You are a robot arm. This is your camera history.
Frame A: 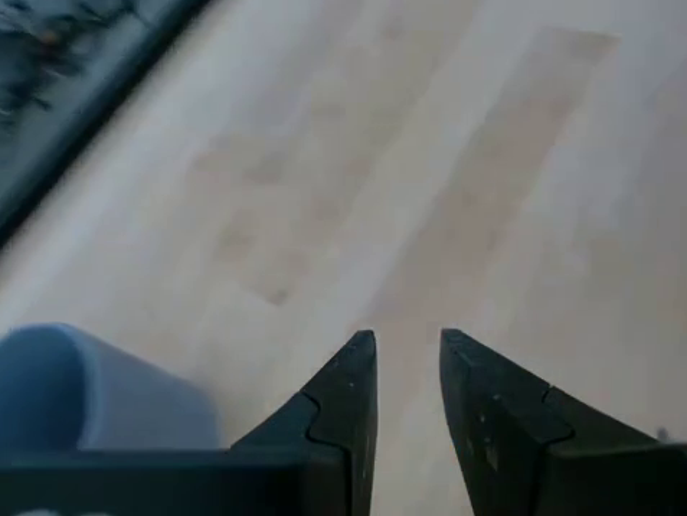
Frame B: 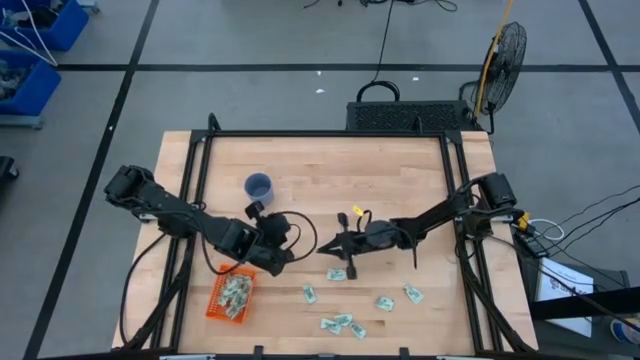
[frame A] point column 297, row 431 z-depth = 6.2 centimetres
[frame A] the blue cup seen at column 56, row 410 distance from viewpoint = 23.7 centimetres
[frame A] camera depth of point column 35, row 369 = 21.8 centimetres
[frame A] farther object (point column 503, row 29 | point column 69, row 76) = Point column 69, row 76
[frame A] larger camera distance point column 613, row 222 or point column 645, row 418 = Point column 613, row 222
